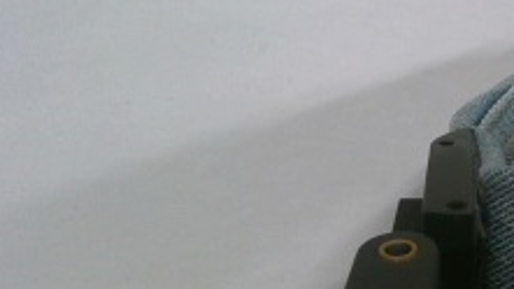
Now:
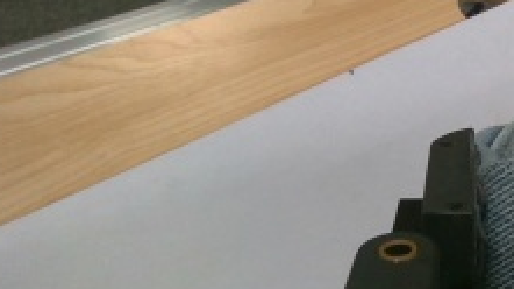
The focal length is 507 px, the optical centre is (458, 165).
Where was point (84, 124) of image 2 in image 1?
out of view
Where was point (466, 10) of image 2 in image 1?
out of view
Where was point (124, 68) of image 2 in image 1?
out of view
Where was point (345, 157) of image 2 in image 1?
out of view
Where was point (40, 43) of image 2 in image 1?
out of view
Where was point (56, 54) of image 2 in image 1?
out of view
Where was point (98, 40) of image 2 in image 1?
out of view
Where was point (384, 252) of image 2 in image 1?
on the gripper
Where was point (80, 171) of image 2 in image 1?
out of view
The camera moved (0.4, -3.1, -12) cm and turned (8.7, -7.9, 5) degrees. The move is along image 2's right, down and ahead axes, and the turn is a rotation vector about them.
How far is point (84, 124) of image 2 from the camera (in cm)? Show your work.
Same point in image 1: out of view, so can't triangulate
Estimated depth ≈ 28.4 cm
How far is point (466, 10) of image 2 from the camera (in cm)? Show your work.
Same point in image 1: out of view, so can't triangulate
Estimated depth ≈ 41.6 cm
